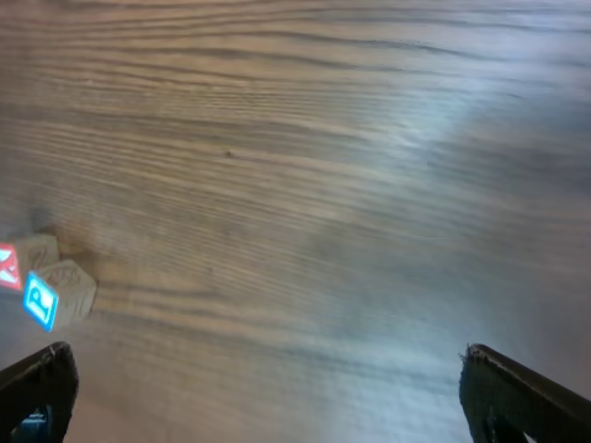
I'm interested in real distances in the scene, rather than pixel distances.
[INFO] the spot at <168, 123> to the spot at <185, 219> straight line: 0.052 m.
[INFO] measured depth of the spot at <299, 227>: 0.188 m.
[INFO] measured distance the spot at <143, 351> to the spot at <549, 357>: 0.219 m.
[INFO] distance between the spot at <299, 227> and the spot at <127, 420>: 0.202 m.
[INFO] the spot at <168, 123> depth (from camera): 0.208 m.
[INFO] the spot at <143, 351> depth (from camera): 0.252 m.
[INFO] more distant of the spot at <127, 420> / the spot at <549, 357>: The spot at <127, 420>.
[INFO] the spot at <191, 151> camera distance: 0.206 m.
